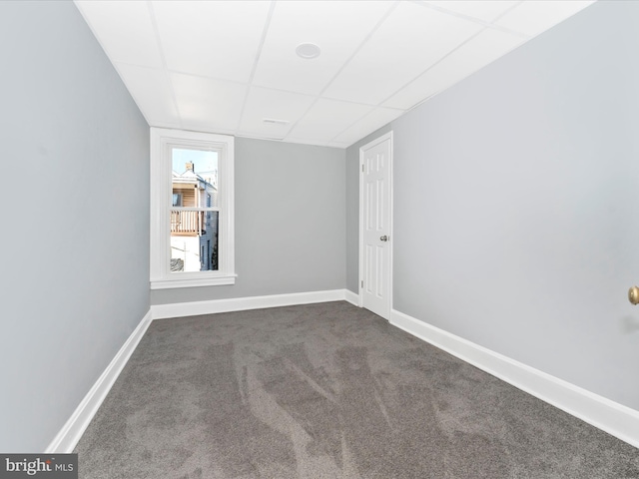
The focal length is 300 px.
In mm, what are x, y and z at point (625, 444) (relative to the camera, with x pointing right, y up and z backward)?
(1602, -1074, -1558)

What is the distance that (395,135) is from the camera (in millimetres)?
3504

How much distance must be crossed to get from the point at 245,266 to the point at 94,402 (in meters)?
2.51

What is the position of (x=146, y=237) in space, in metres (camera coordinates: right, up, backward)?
(-2.05, 0.03, -3.52)

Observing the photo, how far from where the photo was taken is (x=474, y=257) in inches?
99.0

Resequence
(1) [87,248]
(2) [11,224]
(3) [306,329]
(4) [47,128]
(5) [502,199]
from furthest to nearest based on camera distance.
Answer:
(3) [306,329] → (5) [502,199] → (1) [87,248] → (4) [47,128] → (2) [11,224]

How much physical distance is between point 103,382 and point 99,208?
1.18 meters

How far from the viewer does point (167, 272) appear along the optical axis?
3887 millimetres

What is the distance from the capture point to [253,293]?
429cm

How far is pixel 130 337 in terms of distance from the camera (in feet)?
9.00

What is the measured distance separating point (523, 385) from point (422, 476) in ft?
4.01

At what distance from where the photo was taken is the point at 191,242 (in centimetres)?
414

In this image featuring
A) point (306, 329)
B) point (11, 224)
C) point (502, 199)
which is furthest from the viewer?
point (306, 329)

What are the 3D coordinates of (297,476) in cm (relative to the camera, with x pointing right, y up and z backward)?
(-10, -108, -136)

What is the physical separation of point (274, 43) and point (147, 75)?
1197 mm

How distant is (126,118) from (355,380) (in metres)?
2.98

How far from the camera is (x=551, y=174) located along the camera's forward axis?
6.42ft

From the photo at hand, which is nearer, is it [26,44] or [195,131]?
[26,44]

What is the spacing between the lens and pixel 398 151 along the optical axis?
11.3 ft

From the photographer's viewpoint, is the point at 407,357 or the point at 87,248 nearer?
the point at 87,248

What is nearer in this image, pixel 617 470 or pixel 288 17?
pixel 617 470

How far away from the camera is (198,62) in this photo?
7.58 feet

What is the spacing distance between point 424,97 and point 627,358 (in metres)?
2.52
